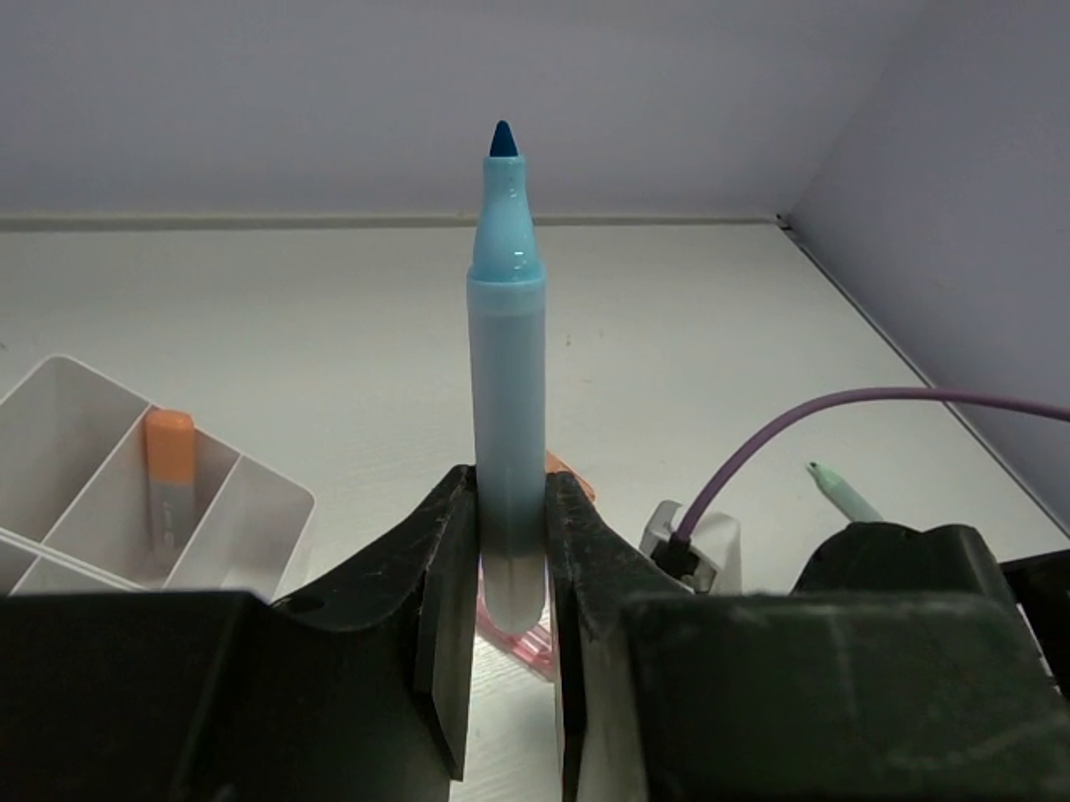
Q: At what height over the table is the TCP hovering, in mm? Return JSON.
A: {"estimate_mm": 306}
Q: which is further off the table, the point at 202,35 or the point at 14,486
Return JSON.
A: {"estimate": "point at 202,35"}
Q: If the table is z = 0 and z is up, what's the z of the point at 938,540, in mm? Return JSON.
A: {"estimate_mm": 258}
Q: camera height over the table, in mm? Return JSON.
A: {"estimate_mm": 425}
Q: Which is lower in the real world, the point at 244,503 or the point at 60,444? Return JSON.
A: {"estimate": "point at 244,503"}
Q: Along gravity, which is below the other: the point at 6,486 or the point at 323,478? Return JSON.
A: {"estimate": "point at 323,478"}
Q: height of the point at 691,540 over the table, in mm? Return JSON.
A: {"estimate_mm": 170}
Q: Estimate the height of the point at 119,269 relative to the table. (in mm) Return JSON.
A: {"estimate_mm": 0}
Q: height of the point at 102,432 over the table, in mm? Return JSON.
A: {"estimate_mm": 87}
